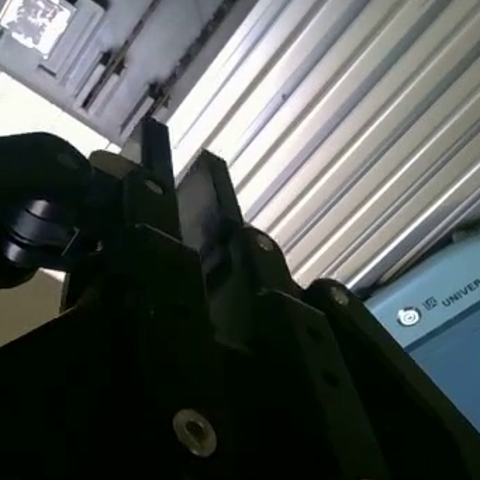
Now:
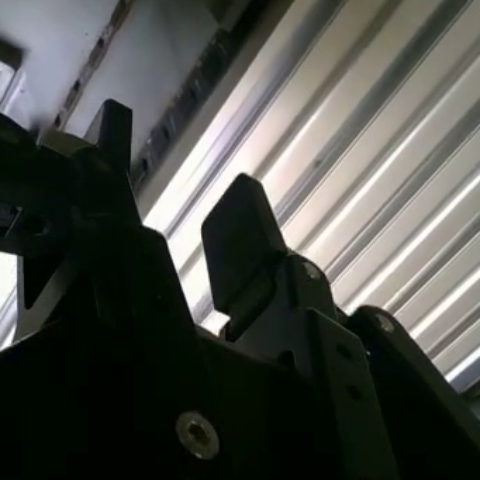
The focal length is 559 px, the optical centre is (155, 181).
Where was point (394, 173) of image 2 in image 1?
[331, 104]
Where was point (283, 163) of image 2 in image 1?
[260, 90]
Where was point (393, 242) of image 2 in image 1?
[330, 154]
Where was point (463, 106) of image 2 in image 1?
[374, 62]
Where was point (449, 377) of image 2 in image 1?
[370, 265]
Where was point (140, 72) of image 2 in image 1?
[176, 20]
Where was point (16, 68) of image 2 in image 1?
[105, 10]
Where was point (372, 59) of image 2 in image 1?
[316, 26]
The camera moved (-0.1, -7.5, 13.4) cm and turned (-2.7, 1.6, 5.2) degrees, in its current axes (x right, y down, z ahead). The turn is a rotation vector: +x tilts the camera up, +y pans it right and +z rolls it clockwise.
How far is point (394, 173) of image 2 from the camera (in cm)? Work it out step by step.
Same point in image 1: (331, 104)
Lens distortion: small
With the camera's turn undone = (331, 104) rotated by (2.7, -1.6, -5.2) degrees = (307, 63)
Parallax in y = 63 − 173 = -110 px
Pixels from centre = 63 − 181 = -118 px
Depth = (focal length × move down − pixels from centre × move ahead) / parallax = (559 × (-7.5) − (-118) × 13.4) / (-110) = (-4192.5 − (-1581.2)) / (-110) = -2611.3 / (-110) = 23.7 cm
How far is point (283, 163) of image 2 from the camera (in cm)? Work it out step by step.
Same point in image 1: (260, 90)
Lens distortion: small
With the camera's turn undone = (260, 90) rotated by (2.7, -1.6, -5.2) degrees = (235, 55)
Parallax in y = 55 − 163 = -108 px
Pixels from centre = 55 − 181 = -126 px
Depth = (focal length × move down − pixels from centre × move ahead) / parallax = (559 × (-7.5) − (-126) × 13.4) / (-108) = (-4192.5 − (-1688.4)) / (-108) = -2504.1 / (-108) = 23.2 cm
